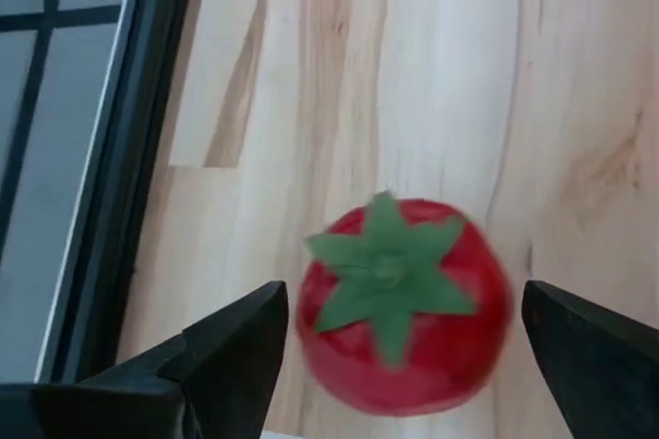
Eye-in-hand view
depth of the red tomato at (402, 303)
(A) 6 cm
(B) 10 cm
B
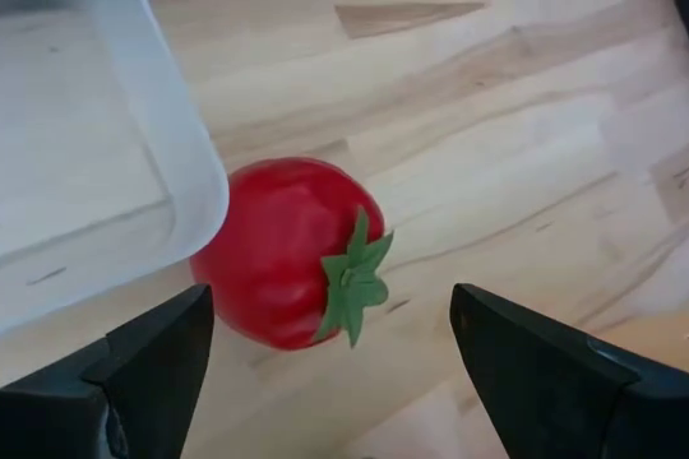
depth of the red tomato
(A) 13 cm
(B) 9 cm
A
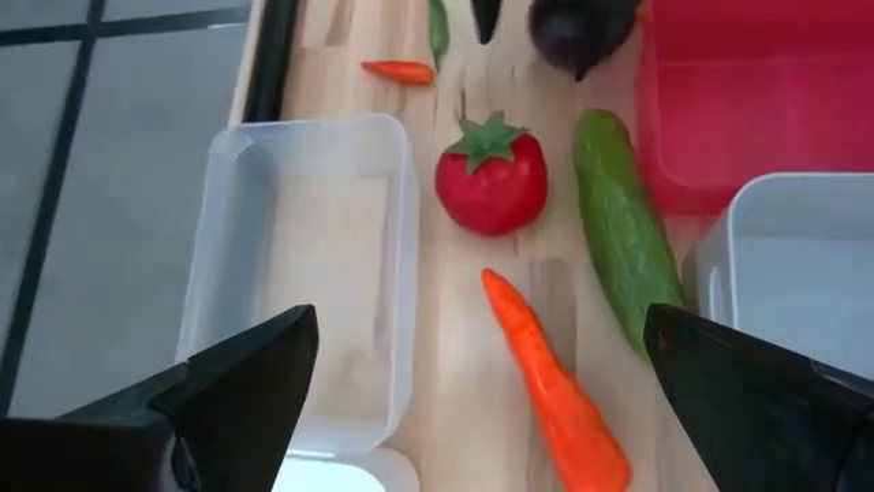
depth of the green cucumber at (622, 233)
(A) 36 cm
(B) 25 cm
B
